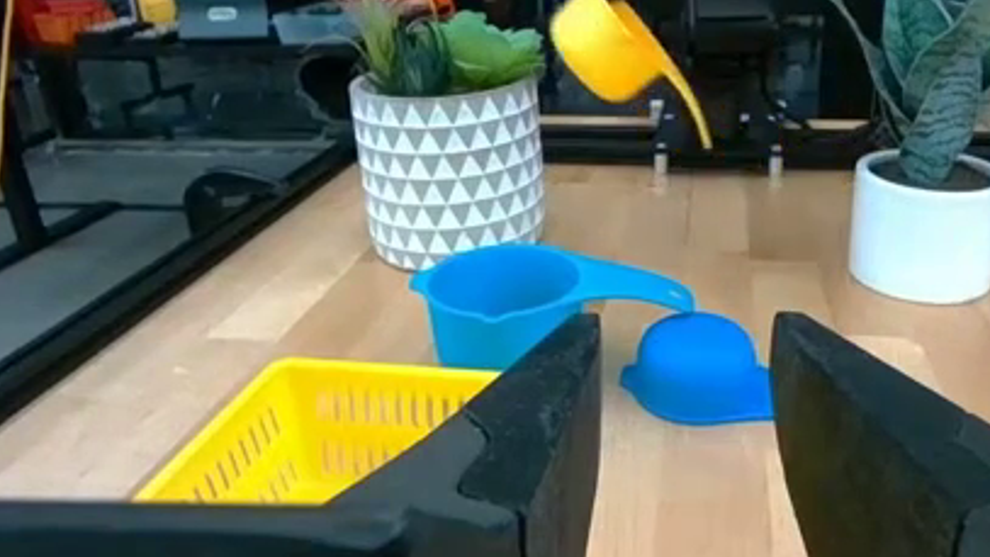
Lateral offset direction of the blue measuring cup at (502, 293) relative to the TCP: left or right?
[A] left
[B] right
A
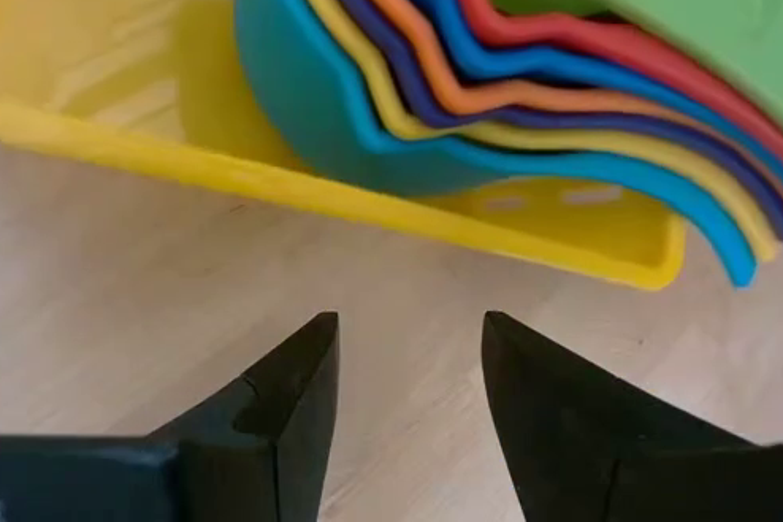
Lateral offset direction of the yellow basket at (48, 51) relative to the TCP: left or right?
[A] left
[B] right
A
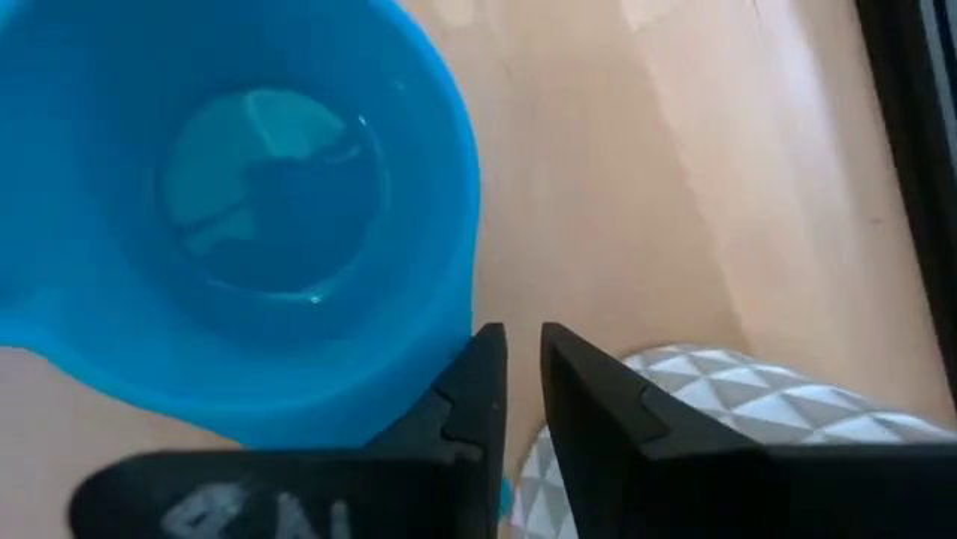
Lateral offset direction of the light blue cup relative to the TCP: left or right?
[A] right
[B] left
B
